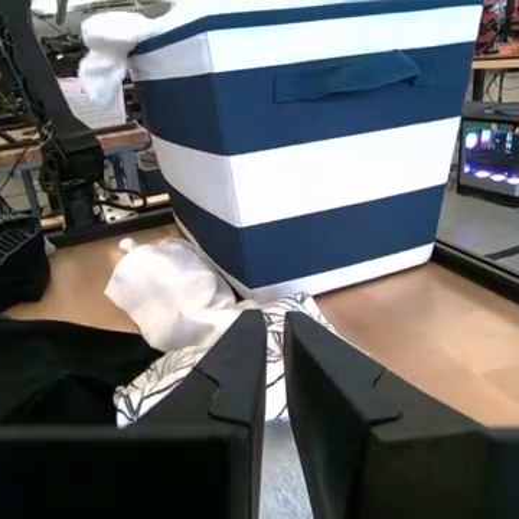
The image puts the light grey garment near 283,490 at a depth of 0.262 meters.
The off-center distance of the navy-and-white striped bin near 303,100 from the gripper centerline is 0.050 meters to the right.
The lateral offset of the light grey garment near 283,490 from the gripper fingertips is 0.019 meters to the right.
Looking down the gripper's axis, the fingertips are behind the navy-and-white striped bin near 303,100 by 0.316 meters.
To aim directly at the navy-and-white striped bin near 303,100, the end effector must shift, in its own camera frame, up.
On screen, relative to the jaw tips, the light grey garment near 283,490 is lower.
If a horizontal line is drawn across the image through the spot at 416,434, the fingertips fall above it.
